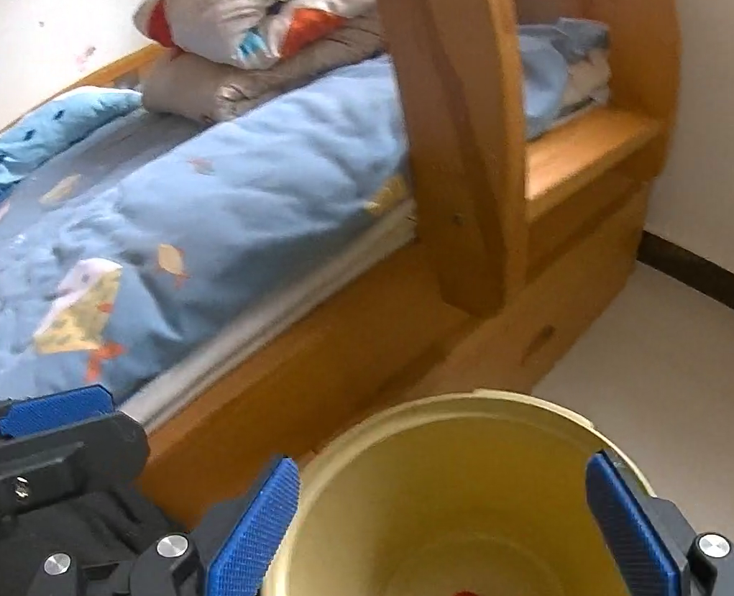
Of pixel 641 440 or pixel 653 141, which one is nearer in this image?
pixel 653 141

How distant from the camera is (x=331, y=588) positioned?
1.097 feet

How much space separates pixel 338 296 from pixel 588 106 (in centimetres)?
40.4

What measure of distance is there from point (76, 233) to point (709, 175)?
97.4 centimetres

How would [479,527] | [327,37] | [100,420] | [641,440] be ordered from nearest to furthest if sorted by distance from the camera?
[100,420] < [479,527] < [641,440] < [327,37]

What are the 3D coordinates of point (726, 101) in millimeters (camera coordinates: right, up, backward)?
(578, 359, -504)

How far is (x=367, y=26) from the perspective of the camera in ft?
2.179

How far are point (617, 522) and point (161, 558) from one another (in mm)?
95

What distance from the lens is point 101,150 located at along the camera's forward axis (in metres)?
0.858

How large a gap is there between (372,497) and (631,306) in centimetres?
63.8

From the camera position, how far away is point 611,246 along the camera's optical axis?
2.066 ft

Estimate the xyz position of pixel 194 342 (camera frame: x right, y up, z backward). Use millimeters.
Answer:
(-124, -29, -298)

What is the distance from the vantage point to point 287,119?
487 millimetres

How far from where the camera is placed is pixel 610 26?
44.7 cm

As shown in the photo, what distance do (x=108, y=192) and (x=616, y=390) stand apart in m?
0.794

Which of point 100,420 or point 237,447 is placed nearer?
point 100,420

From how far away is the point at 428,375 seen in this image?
418 mm

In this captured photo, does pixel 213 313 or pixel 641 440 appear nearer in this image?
pixel 213 313

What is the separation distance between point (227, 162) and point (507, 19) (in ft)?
1.037

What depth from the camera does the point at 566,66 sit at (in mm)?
445

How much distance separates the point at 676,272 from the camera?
0.750 meters

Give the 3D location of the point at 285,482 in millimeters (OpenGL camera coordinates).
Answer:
(-23, -47, -106)

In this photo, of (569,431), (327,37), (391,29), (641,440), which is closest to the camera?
(391,29)
